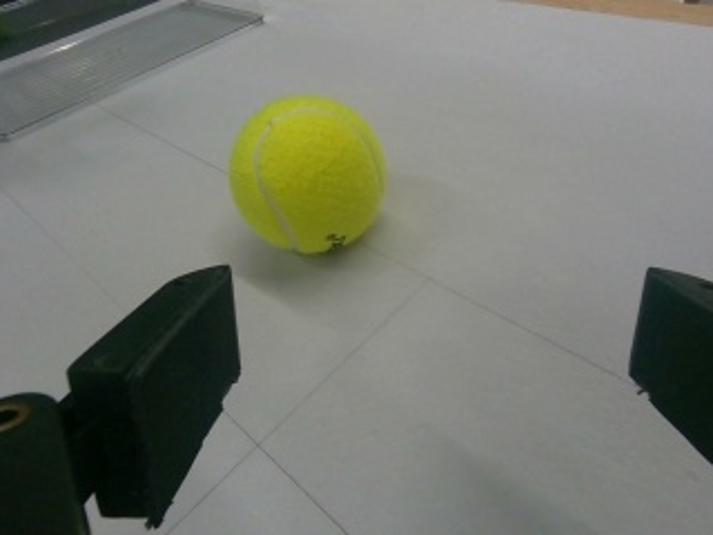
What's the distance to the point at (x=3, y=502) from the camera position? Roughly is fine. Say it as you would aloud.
five centimetres
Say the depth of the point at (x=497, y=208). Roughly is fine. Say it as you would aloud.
twenty-three centimetres
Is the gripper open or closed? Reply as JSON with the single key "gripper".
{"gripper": "open"}
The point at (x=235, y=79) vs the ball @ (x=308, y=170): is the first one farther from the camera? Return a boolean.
true
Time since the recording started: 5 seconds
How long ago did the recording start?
5 seconds ago
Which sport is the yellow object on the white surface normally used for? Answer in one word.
Tennis
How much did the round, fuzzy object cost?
Can't tell from the photo.
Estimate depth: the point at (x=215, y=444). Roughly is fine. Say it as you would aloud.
seventeen centimetres
